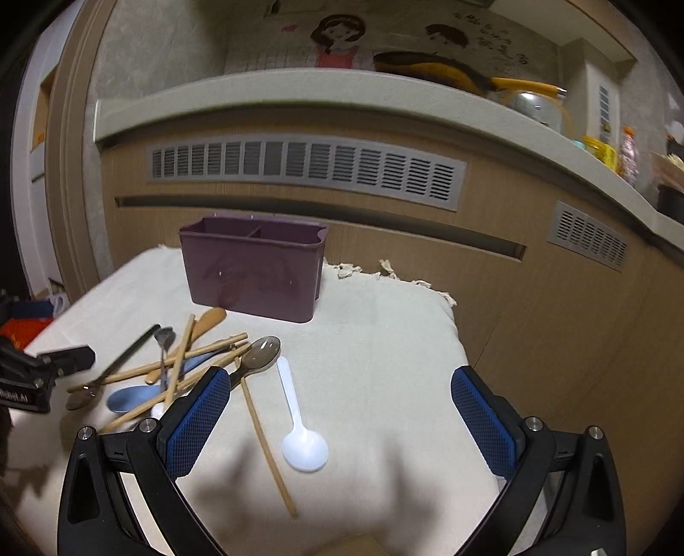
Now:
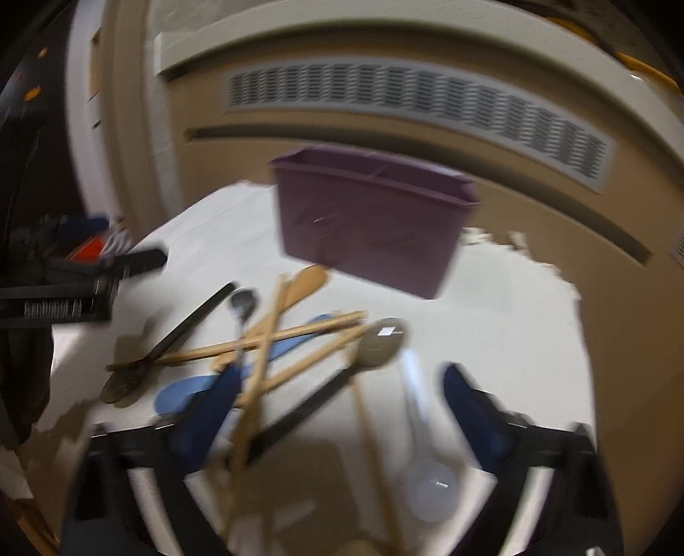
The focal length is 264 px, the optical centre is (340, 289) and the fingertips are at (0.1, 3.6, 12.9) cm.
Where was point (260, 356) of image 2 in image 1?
[175, 370]
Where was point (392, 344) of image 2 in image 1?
[268, 354]
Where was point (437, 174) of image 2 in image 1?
[301, 226]
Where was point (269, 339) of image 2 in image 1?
[181, 357]
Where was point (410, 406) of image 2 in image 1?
[284, 393]
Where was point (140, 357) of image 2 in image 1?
[93, 379]
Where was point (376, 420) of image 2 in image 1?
[259, 405]
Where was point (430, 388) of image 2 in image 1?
[299, 381]
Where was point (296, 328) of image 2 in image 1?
[200, 348]
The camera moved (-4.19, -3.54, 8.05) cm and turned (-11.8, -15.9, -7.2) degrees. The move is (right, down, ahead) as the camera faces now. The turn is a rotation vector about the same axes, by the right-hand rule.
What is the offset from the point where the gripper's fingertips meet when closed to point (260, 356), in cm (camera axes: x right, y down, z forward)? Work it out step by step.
In image 1: (175, 370)
Lens distortion: too large to triangulate
Depth by eye ≈ 17.0 cm
Right of the camera ≈ -5.5 cm
Down from the camera ≈ 4.6 cm
From the fingertips = (right, down, depth) - fingertips = (-5.5, 4.6, 17.0) - (0.1, 3.6, 12.9) = (-5.6, 1.0, 4.1) cm
Between the fingers? no
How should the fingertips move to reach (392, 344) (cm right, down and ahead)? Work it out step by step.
In image 1: (268, 354)
Lens distortion: too large to triangulate
Depth by eye ≈ 18.6 cm
Right of the camera ≈ 3.8 cm
Down from the camera ≈ 4.0 cm
From the fingertips = (right, down, depth) - fingertips = (3.8, 4.0, 18.6) - (0.1, 3.6, 12.9) = (3.7, 0.4, 5.7) cm
Between the fingers? no
